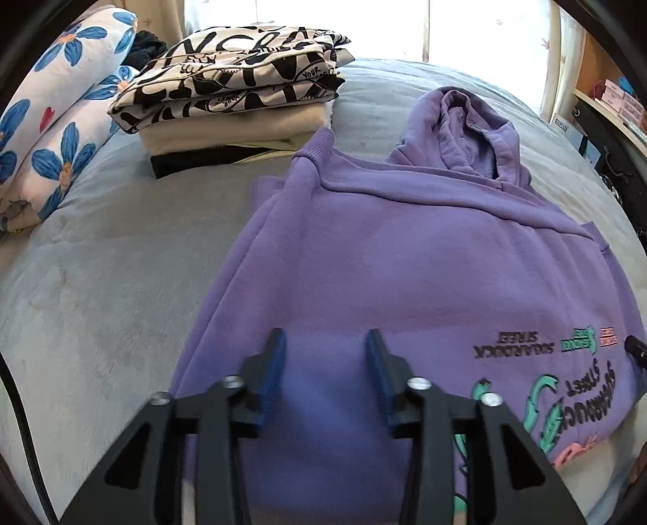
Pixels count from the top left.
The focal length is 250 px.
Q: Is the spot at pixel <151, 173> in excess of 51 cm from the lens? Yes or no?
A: no
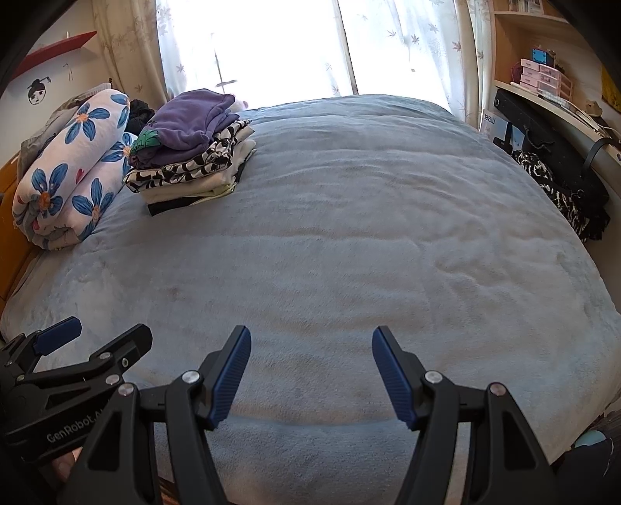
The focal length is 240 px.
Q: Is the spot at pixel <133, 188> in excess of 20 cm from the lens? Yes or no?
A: yes
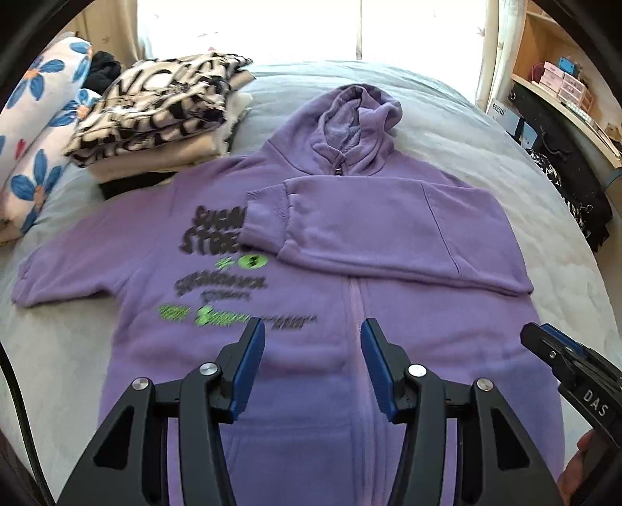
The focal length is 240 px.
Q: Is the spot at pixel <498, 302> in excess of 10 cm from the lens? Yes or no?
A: yes
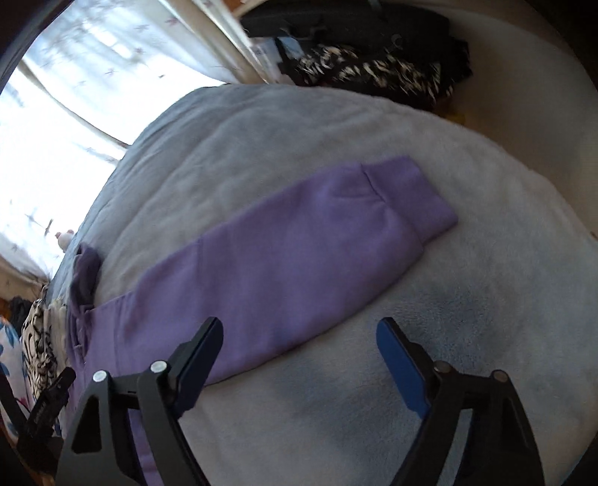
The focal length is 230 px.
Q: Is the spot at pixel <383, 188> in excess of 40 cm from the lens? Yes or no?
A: no
